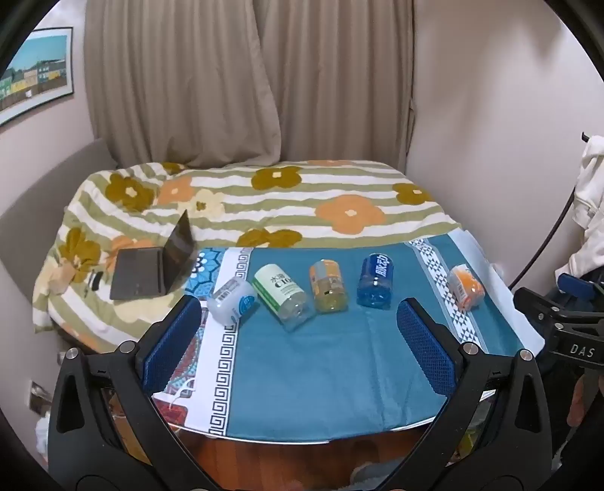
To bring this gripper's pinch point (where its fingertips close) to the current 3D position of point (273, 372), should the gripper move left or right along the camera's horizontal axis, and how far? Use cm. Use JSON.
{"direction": "left", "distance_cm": 4.1}

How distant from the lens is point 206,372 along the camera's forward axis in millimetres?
301

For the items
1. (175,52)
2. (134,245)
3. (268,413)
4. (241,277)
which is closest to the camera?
(268,413)

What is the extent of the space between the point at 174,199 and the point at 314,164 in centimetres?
82.3

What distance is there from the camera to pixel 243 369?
0.31m

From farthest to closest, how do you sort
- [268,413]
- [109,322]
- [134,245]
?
1. [134,245]
2. [109,322]
3. [268,413]

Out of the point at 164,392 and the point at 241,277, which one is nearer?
the point at 164,392

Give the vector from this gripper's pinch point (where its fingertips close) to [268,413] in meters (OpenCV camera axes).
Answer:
(-0.045, 0.224, 0.125)

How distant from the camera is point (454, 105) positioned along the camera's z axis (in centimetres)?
88.8

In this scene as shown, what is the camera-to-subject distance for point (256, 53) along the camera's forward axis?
96.5 cm

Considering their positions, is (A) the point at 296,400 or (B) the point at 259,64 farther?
(B) the point at 259,64

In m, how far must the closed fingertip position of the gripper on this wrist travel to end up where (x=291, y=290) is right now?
0.25

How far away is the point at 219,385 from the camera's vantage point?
28.6 centimetres

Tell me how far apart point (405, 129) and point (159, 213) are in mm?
1574

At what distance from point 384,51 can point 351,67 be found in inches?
10.81

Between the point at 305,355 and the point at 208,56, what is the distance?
4.826ft

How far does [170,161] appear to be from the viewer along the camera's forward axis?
140.5 cm

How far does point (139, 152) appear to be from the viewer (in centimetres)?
123.8

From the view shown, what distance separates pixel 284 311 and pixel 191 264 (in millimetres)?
516

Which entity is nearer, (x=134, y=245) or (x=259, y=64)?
(x=134, y=245)

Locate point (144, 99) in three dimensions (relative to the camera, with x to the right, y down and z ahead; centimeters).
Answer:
(-98.5, -83.8, 105.4)

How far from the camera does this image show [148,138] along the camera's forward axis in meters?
1.23

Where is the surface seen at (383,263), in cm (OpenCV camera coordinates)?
(15.6, 5.8, 41.3)

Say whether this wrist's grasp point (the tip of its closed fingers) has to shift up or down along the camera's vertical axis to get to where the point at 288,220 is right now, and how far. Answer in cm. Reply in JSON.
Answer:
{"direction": "up", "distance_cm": 8.1}

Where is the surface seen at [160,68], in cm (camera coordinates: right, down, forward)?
(-85.5, -100.2, 96.3)

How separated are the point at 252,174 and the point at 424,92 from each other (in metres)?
1.18

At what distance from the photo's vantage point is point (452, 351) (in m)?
0.06
